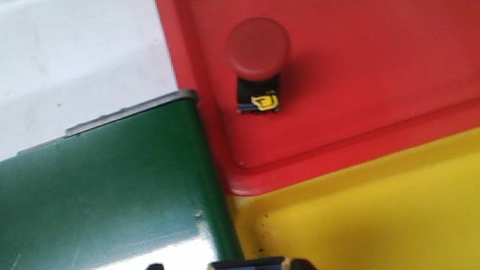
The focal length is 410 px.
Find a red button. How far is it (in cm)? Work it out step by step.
Position in the image: (257, 42)
Endpoints: (258, 17), (258, 80)
Size in pixels = 80 − 17 = 63 px
True size ≈ 3.8 cm
Depth = focal length × true size / size in pixels = 410 × 3.8 / 63 = 24.7 cm
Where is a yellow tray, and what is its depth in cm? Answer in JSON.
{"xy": [398, 228], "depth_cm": 28.9}
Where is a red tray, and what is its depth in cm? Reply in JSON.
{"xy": [391, 72], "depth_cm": 30.6}
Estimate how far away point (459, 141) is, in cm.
28.0
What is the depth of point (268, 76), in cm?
24.1
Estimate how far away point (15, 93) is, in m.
0.33
